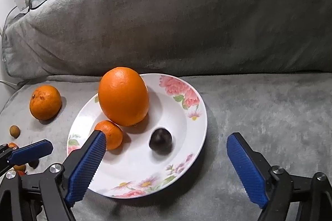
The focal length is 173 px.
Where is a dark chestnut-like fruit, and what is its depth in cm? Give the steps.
Pixel: (160, 139)
Endpoints: (150, 138), (172, 145)
Span in the image = sqrt((172 - 150)^2 + (145 - 138)^2) = 23 px
True span ≈ 2.5 cm
Depth = focal length * true span / span in the image = 173 * 2.5 / 23 = 18.8 cm
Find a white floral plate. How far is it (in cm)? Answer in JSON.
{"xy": [136, 171], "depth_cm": 17.1}
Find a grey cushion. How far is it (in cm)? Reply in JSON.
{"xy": [186, 14], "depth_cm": 21.4}
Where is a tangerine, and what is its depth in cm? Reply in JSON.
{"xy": [45, 102], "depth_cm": 26.0}
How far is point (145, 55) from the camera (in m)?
0.271
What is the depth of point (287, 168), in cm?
13.3
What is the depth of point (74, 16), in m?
0.240
